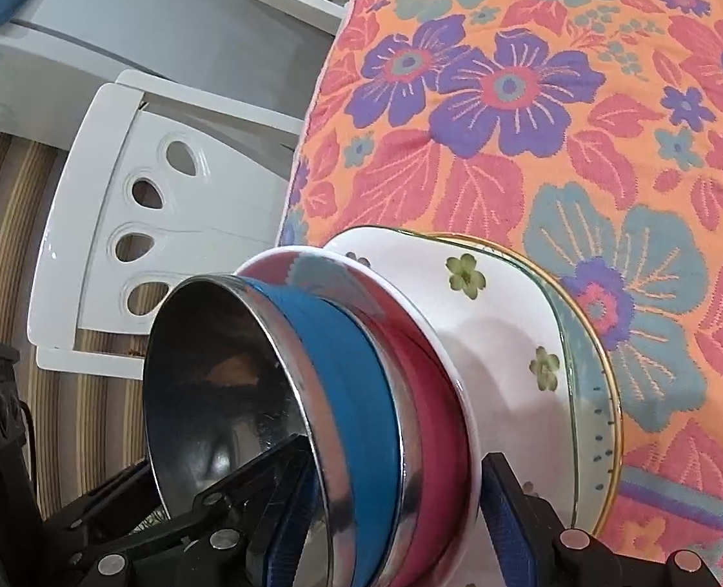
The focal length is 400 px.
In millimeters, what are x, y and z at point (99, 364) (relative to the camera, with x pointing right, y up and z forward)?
(-288, -64, 362)

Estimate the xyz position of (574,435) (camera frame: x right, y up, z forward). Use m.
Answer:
(0.074, -0.047, 0.116)

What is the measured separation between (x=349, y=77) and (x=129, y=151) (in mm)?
272

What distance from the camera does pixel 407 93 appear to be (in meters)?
0.26

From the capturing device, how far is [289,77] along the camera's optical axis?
99.3cm

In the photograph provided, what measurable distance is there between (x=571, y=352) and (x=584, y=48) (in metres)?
0.20

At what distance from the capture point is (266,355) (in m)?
0.16

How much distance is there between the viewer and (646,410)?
13.5 cm

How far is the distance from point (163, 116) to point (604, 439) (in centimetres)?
53.2

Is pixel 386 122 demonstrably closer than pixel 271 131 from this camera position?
Yes

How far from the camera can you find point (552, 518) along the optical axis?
0.07 metres

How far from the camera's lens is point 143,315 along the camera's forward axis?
15.92 inches

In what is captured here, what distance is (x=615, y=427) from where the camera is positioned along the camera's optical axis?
11.9 centimetres

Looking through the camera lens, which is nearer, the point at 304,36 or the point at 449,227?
the point at 449,227

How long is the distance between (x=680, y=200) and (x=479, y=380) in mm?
136

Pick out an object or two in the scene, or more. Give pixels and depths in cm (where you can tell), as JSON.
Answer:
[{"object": "blue band", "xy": [348, 394]}, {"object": "floral tablecloth", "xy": [676, 131], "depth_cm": 14.8}, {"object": "red bowl", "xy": [432, 394], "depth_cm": 11.1}, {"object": "white flowered plate", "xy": [516, 317], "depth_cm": 14.1}]

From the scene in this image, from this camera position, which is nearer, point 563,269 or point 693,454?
point 693,454

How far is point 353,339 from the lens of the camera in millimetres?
108
